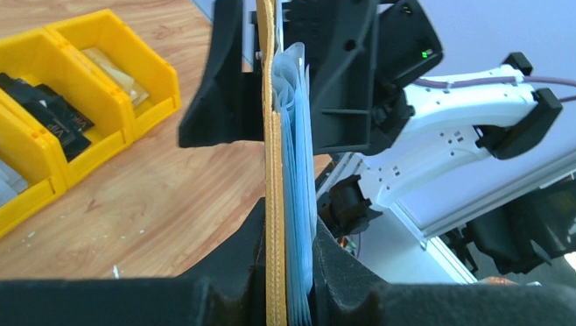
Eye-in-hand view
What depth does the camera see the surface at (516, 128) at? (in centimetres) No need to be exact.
47 centimetres.
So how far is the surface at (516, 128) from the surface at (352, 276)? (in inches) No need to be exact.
19 inches.
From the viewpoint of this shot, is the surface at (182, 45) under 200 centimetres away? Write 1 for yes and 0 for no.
1
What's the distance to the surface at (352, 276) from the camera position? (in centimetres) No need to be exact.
8 centimetres.
